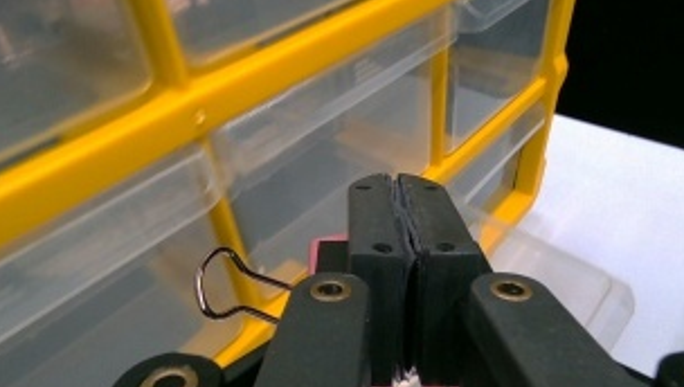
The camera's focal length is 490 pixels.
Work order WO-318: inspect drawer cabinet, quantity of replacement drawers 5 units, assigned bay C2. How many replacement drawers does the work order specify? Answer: 5 units
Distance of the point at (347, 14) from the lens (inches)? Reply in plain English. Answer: Looks like 6.3 inches.
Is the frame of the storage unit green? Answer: No, it is yellow.
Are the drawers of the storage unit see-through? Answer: Yes, they are.
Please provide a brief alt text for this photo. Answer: A black robotic gripper is positioned in front of a yellow storage cabinet with clear plastic drawers.
